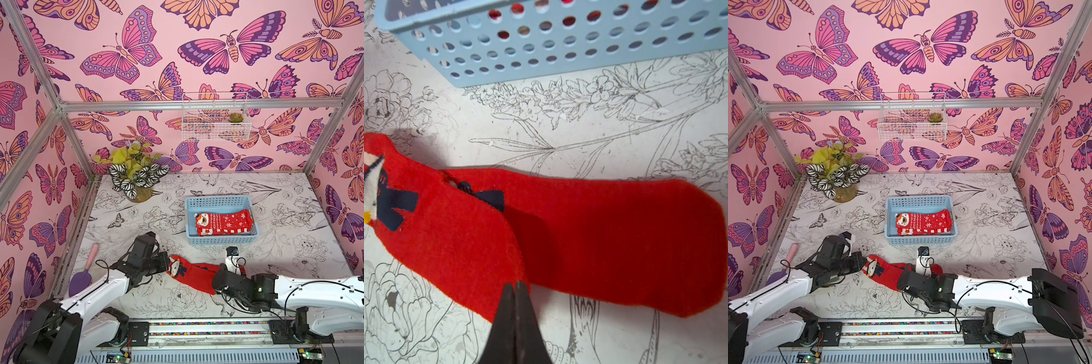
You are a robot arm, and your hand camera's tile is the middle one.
Operator: If you measured from the camera, would the bottom sock at pixel column 621, row 240 or pixel column 469, row 85 be closer?
[a] the bottom sock at pixel column 621, row 240 [b] pixel column 469, row 85
Robot: [a] the bottom sock at pixel column 621, row 240
Operator: Please report the distance between the lens and the top sock at pixel column 448, row 226.
[a] 252 millimetres [b] 391 millimetres [c] 162 millimetres [d] 104 millimetres
Robot: [c] 162 millimetres
Operator: pixel column 394, row 252 further than 300 millimetres from cam
[a] Yes [b] No
Robot: [b] No
Operator: Checking: how far is the bottom sock at pixel column 621, row 240 from pixel column 484, row 263?
[a] 101 millimetres [b] 296 millimetres [c] 173 millimetres
Robot: [a] 101 millimetres
